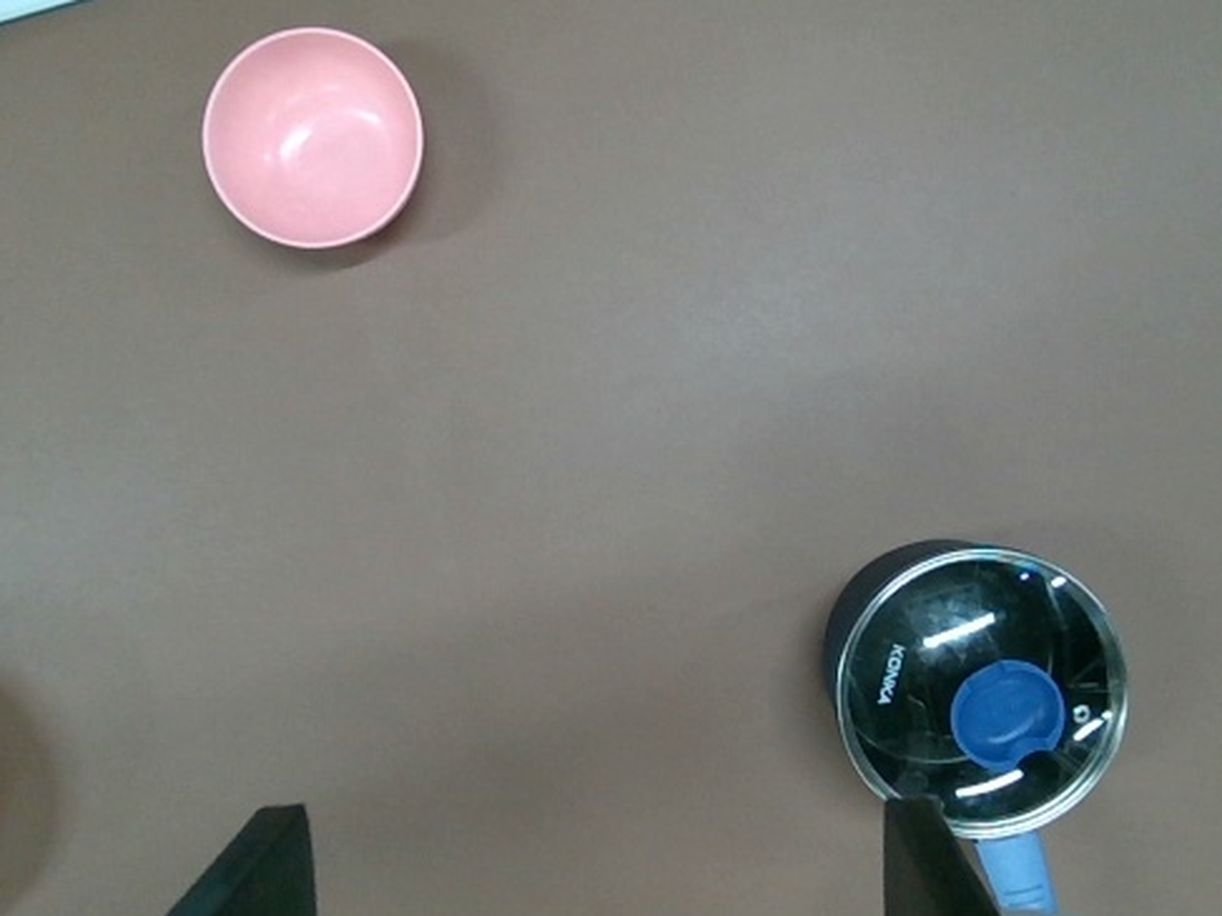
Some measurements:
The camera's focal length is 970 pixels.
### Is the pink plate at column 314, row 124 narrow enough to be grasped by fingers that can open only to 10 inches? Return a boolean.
true

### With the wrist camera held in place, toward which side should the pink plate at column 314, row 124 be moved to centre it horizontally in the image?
right

